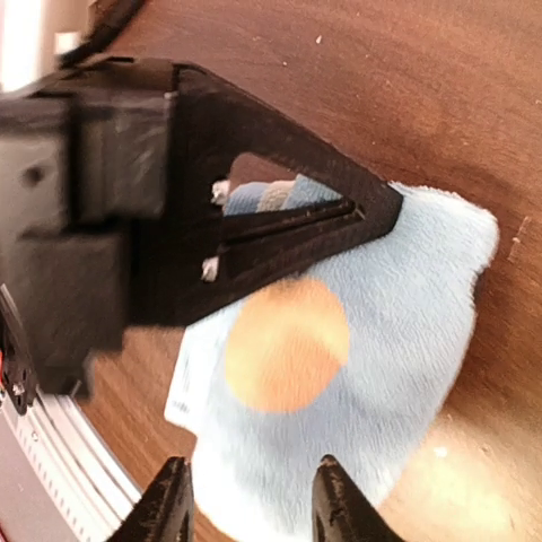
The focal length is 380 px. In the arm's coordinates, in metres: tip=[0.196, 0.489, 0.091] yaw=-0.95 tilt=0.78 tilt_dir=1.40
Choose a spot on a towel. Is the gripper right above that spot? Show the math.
Towel: pixel (338, 360)
Spot straight below the gripper: (319, 431)
Gap right in the picture ≈ 0.006 m
Gap up in the picture ≈ 0.026 m
Picture right, in the arm's axes = (cos(yaw), sin(yaw)) = (cos(-0.95), sin(-0.95)) = (0.582, -0.813)
Picture up, in the arm's axes = (-sin(yaw), cos(yaw)) = (0.813, 0.582)
Move = gap right × picture right + gap up × picture up = 0.006 × (0.582, -0.813) + 0.026 × (0.813, 0.582) = (0.025, 0.010) m
Target = tip + move = (0.196, 0.489) + (0.025, 0.010) = (0.221, 0.499) m
Length of the move = √(0.025² + 0.010²) = 0.027 m
Lined up (within 0.02 m)? 0.027 ≥ 0.02, so no
